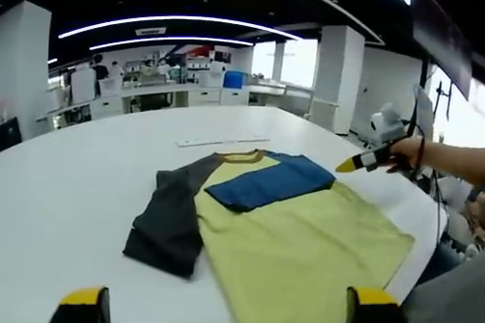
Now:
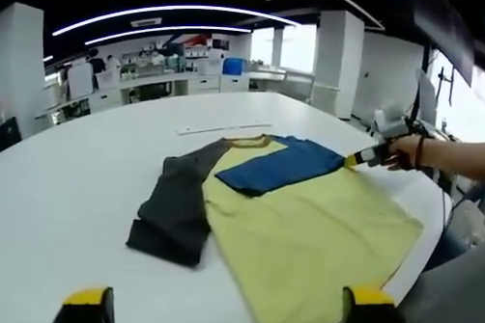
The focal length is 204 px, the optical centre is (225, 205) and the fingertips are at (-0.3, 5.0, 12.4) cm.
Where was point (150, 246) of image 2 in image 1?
[146, 256]
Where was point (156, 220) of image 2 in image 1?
[151, 233]
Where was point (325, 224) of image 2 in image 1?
[314, 240]
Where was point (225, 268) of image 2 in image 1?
[216, 283]
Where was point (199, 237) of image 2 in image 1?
[191, 252]
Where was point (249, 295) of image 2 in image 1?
[238, 311]
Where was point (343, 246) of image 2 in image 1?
[333, 261]
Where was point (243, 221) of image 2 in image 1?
[233, 236]
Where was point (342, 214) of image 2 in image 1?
[333, 230]
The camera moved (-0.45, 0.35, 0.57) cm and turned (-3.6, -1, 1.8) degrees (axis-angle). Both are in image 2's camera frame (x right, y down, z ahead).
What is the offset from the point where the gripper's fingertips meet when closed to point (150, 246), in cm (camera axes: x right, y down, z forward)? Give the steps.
In image 1: (146, 256)
Lens distortion: small
Corrected for the turn = (146, 256) rotated by (3.6, 1, -1.8) degrees = (153, 245)
Shift in x = 153 - 150 = 3 px, too small to triangulate
Depth ≈ 24.3 cm
Right of the camera ≈ -9.5 cm
Down from the camera ≈ 5.2 cm
Offset = (right, down, depth) - fingertips = (-9.5, 5.2, 24.3) - (-0.3, 5.0, 12.4) = (-9.2, 0.2, 11.9) cm
Is that point where the fingertips would close? no
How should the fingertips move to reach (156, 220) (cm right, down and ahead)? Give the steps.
In image 1: (151, 233)
Lens distortion: small
Corrected for the turn = (151, 233) rotated by (3.6, 1, -1.8) degrees = (156, 222)
Shift in y = 222 - 220 = 2 px, too small to triangulate
Depth ≈ 25.7 cm
Right of the camera ≈ -9.0 cm
Down from the camera ≈ 2.0 cm
Offset = (right, down, depth) - fingertips = (-9.0, 2.0, 25.7) - (-0.3, 5.0, 12.4) = (-8.7, -3.0, 13.3) cm
Is that point where the fingertips would close? no
